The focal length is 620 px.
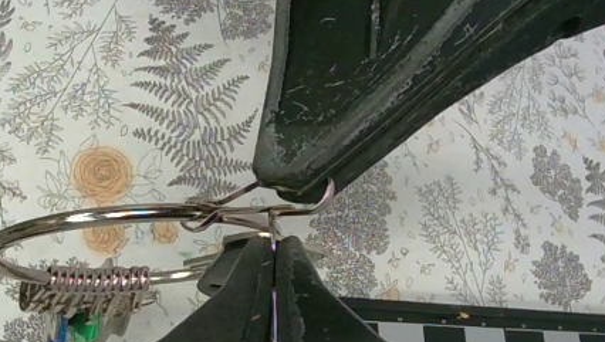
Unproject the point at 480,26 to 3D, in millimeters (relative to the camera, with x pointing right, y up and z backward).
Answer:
(39, 32, -136)

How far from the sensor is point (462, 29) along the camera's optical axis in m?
0.132

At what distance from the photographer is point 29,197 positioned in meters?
0.387

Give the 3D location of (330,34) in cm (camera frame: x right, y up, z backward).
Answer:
(0.6, 3.1, -14.2)

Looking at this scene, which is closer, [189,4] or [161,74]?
[161,74]

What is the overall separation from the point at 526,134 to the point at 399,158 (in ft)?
0.481

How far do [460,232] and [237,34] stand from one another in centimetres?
24.3

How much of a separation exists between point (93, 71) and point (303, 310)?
0.384 metres

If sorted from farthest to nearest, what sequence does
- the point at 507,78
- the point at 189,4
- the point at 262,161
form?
the point at 507,78
the point at 189,4
the point at 262,161

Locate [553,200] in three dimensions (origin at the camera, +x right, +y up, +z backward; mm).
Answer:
(225, -27, -561)

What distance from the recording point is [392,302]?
438 millimetres

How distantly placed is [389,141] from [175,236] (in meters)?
0.297

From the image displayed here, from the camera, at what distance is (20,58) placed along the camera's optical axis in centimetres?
41.8

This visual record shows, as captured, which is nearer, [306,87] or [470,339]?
[306,87]

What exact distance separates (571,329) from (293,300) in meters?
0.456

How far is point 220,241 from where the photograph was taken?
42.6 cm

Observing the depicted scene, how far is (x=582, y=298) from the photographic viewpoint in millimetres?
531

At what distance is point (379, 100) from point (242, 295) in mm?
55

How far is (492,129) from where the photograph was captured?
0.565 meters

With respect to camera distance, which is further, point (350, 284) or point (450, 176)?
point (450, 176)

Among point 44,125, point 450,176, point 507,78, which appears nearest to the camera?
point 44,125

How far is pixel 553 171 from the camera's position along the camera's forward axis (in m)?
0.575

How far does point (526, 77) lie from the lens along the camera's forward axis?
61.0 cm
